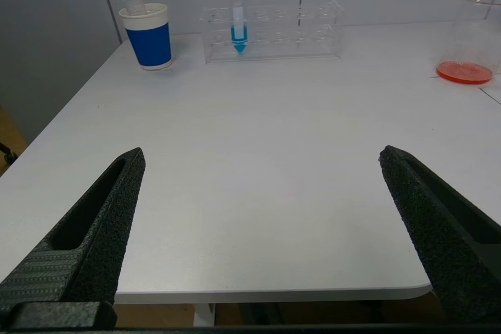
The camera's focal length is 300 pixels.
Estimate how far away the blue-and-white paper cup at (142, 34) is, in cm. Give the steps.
Physical size ≈ 6.6 cm
Edge pixels: (127, 36), (168, 32)
Size in the image = √((168 − 127)² + (36 − 32)²) = 41 px
Distance from the camera = focal length × physical size / size in the image = 300 × 6.6 / 41 = 48.3 cm
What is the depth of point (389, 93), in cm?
41.9
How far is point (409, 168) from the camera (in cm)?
10.4
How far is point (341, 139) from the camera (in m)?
0.345
